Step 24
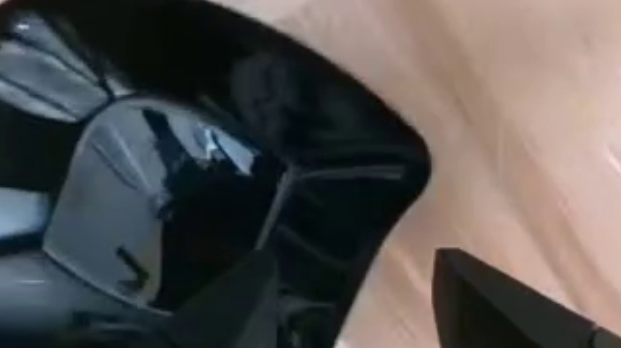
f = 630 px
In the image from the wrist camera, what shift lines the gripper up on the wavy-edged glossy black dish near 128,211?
That's 1.8 in left and 0.2 in up.

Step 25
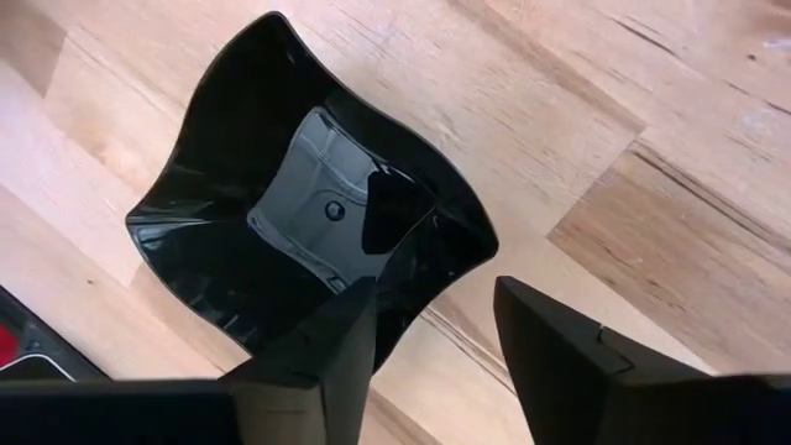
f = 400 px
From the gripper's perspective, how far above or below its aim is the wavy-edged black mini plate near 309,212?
Looks like 0.4 in up.

